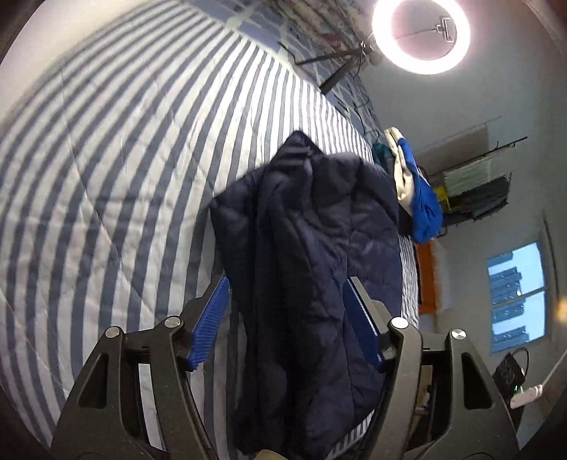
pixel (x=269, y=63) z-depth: 367 mm
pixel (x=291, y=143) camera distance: 248 mm
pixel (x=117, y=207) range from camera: 138 mm
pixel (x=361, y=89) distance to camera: 1050 mm
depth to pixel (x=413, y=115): 1446 mm
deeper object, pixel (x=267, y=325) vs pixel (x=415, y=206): pixel (x=415, y=206)
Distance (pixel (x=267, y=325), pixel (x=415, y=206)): 497 mm
